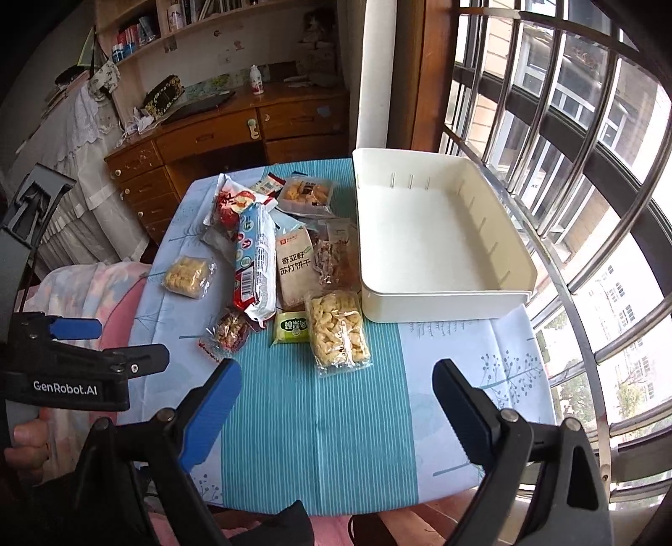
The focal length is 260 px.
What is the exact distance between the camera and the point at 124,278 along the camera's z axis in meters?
0.55

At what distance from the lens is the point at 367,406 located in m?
0.28

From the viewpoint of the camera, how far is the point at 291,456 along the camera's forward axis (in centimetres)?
24.6

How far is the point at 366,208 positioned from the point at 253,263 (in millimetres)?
247

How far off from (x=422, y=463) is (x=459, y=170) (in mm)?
510

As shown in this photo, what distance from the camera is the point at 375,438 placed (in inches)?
10.08

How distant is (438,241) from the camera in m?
0.41

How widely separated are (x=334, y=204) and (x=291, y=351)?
0.29 meters

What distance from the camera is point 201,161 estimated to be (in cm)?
117.7

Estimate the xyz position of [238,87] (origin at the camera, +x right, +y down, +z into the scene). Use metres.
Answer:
(-0.506, -1.043, 0.952)

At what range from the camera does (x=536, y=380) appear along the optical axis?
0.27m

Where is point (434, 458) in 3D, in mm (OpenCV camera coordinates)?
(114, 197, 237)

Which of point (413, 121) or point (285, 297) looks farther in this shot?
point (413, 121)

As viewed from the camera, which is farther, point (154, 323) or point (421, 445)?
point (154, 323)

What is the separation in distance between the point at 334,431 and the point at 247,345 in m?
0.16

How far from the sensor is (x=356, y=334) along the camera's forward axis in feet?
0.97

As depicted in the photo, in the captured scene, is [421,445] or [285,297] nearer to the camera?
[421,445]

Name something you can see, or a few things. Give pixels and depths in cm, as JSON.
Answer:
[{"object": "table", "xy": [319, 441], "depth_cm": 25.5}, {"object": "small green packet", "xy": [291, 330], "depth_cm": 31.6}, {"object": "nut bar wrapper", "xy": [227, 330], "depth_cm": 30.0}, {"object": "white plastic bin", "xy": [437, 303], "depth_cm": 27.6}, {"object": "wooden desk", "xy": [219, 139], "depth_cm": 84.2}, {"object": "beige soda cracker bag", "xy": [294, 269], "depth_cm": 35.6}]
